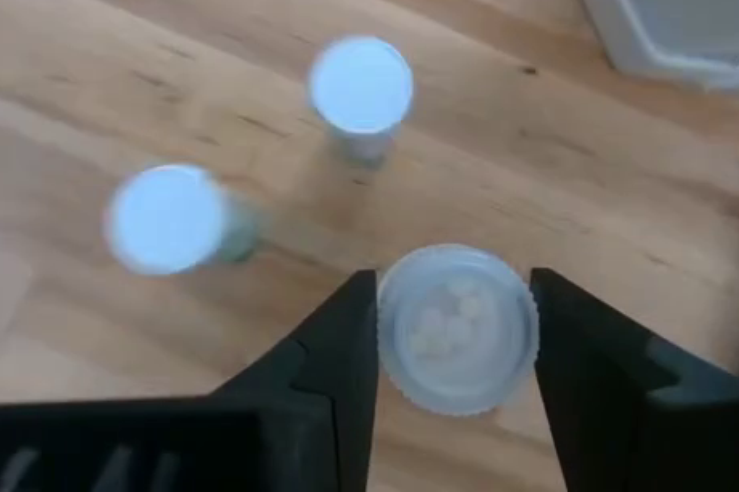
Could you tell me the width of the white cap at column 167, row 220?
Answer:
That'd be about 2.8 cm.
